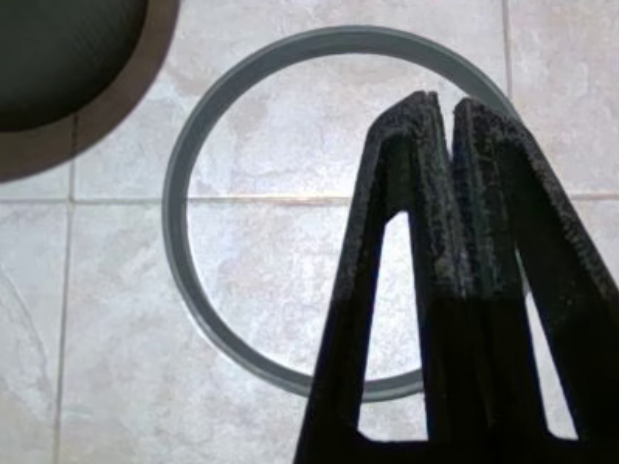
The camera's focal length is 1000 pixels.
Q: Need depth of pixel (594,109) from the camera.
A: Pixel (594,109) lies at roughly 687 millimetres from the camera.
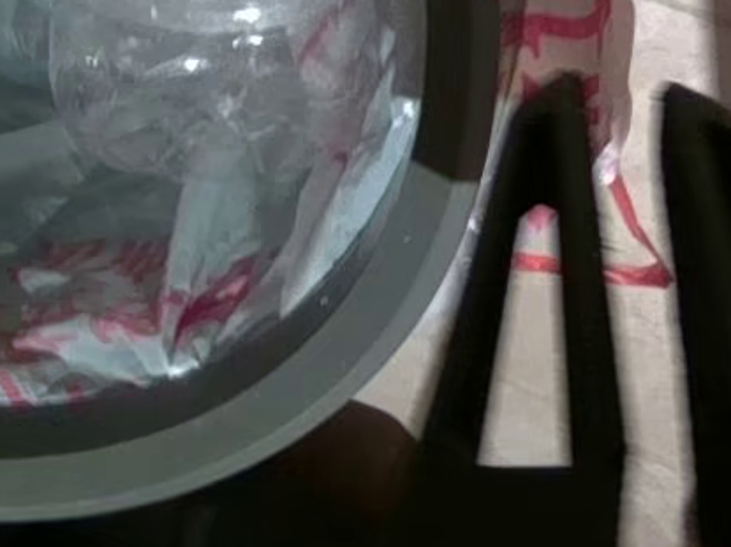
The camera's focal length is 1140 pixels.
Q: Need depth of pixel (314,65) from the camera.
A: Pixel (314,65) lies at roughly 224 millimetres from the camera.
